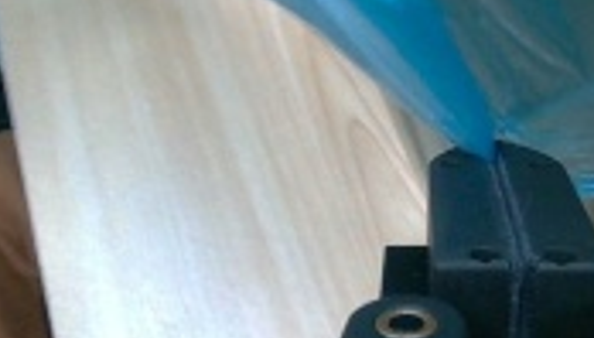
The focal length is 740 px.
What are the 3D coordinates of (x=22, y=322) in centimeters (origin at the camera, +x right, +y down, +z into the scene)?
(-10.4, 5.9, 30.5)

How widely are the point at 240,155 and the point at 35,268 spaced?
108 millimetres

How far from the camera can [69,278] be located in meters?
0.28

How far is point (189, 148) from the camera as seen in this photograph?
11.72 inches

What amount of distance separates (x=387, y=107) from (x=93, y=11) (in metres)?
0.15

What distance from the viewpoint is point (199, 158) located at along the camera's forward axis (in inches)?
11.57

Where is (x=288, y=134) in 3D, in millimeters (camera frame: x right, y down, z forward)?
(-2, -13, 289)

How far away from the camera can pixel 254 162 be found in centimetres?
28.7

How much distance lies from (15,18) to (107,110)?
0.255ft

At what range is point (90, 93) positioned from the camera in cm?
32.4

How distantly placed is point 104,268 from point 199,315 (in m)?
0.04

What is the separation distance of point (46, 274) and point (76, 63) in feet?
0.32

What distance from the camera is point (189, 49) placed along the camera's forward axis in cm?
32.3

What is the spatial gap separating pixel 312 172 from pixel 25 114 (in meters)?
0.13

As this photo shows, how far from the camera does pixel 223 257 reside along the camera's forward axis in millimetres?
270

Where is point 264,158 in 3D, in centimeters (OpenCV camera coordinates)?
(-1.1, -0.4, 28.7)

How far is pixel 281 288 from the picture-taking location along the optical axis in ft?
0.85

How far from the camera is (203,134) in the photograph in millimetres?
299
